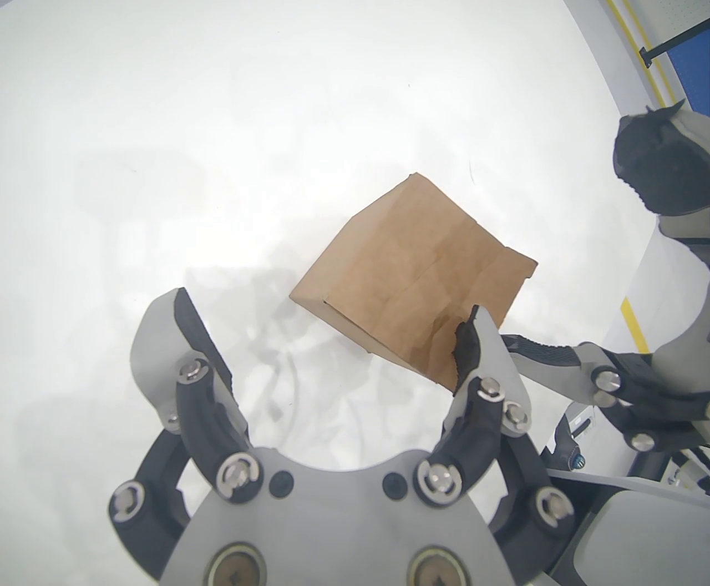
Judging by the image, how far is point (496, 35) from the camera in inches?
10.34

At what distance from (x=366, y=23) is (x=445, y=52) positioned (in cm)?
8.3

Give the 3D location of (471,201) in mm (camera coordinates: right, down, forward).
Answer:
(125, -91, 249)

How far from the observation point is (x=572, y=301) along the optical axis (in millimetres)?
312

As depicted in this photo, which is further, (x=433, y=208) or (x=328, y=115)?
(x=328, y=115)

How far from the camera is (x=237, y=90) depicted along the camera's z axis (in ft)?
0.57

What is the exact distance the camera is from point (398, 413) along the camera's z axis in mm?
223

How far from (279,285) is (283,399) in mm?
81

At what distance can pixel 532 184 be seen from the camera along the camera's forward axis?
0.28 metres

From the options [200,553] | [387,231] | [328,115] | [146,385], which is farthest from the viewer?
[328,115]

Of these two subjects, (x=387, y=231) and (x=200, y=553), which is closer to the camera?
(x=200, y=553)

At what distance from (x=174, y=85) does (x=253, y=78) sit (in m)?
0.05

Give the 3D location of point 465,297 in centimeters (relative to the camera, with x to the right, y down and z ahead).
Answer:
(6.1, 0.0, 12.9)

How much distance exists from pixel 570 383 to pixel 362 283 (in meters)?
0.10

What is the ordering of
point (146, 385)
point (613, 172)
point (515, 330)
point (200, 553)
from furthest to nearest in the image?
point (613, 172)
point (515, 330)
point (146, 385)
point (200, 553)

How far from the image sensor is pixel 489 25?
25.9 centimetres

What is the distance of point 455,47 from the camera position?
241 mm

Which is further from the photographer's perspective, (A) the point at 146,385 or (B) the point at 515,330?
(B) the point at 515,330

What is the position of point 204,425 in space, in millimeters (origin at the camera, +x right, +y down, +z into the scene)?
(-34, 33, 66)

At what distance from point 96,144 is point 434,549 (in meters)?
0.23

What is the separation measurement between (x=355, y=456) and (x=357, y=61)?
316 mm

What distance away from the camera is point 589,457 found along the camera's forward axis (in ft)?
4.25

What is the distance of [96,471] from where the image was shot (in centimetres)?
14.7
